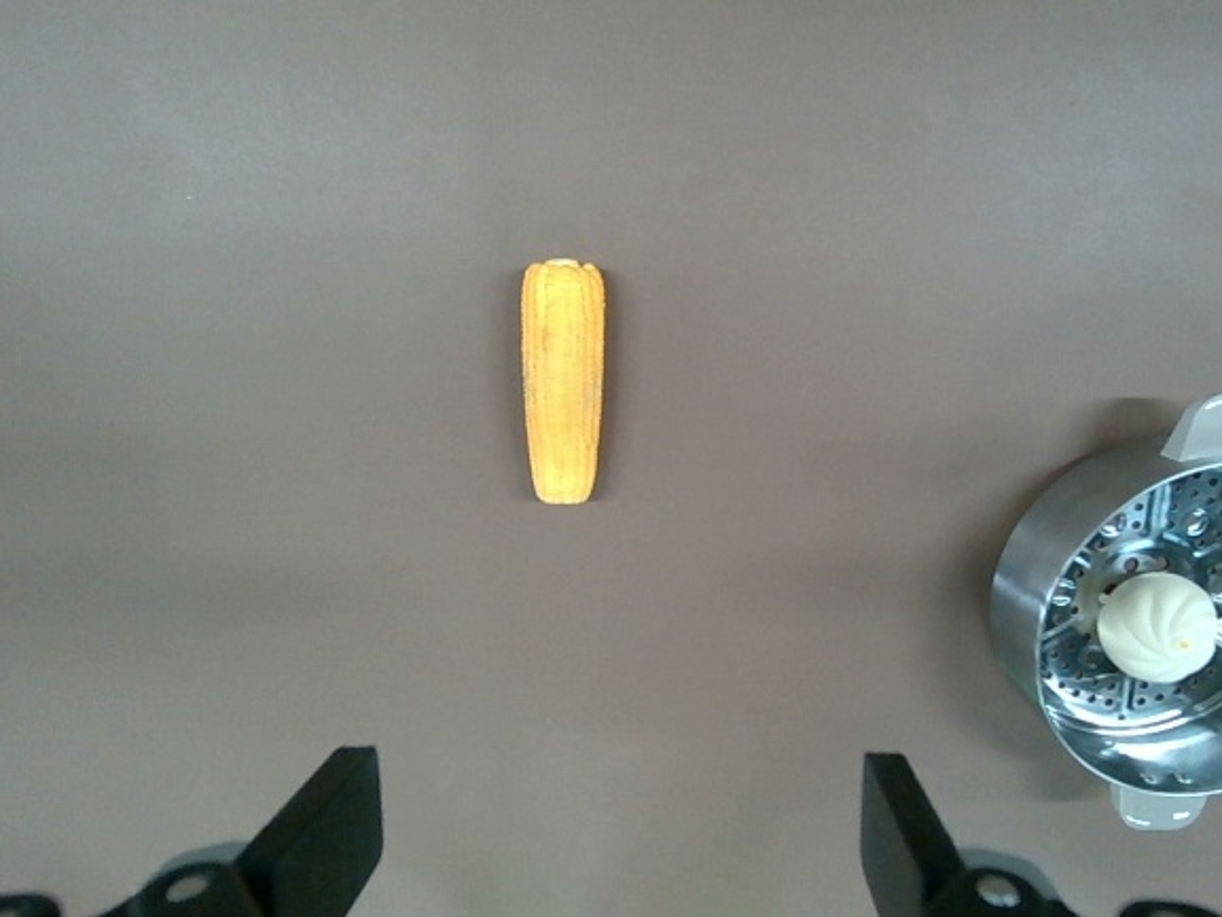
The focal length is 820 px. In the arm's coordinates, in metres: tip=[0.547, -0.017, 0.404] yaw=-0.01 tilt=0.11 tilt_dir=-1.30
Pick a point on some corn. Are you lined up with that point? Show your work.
Corn: at (562, 291)
Spot straight below the gripper: (642, 430)
Error right in the image ≈ -0.045 m
Error up in the image ≈ 0.094 m
Image right, in the arm's axes = (cos(yaw), sin(yaw)) = (cos(-0.01), sin(-0.01)) = (1.000, -0.010)
Image up, in the arm's axes = (-sin(yaw), cos(yaw)) = (0.010, 1.000)
Move = error right × image right + error up × image up = -0.045 × (1.000, -0.010) + 0.094 × (0.010, 1.000) = (-0.044, 0.094) m
Goal = tip + move = (0.547, -0.017) + (-0.044, 0.094) = (0.503, 0.077) m
Distance to move = √((-0.044)² + 0.094²) = 0.104 m
Lined up (within 0.02 m)? 0.104 ≥ 0.02, so no
